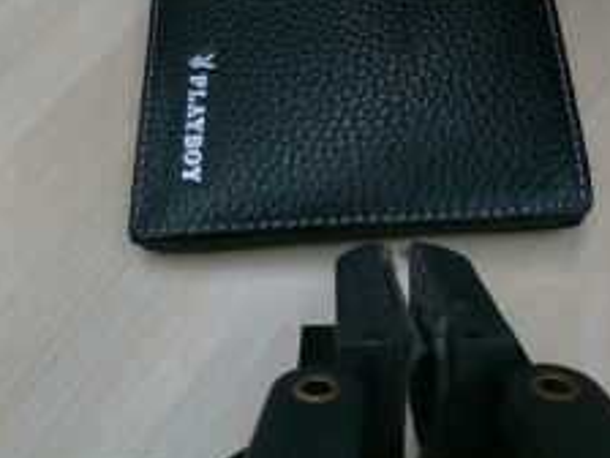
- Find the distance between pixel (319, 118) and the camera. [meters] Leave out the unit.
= 0.131
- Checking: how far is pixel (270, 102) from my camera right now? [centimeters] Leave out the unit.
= 13.3
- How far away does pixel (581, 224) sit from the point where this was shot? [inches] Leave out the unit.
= 5.1
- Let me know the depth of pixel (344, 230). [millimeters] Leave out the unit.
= 123
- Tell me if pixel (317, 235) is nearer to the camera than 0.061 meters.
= No.
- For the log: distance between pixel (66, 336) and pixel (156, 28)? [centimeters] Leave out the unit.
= 7.4
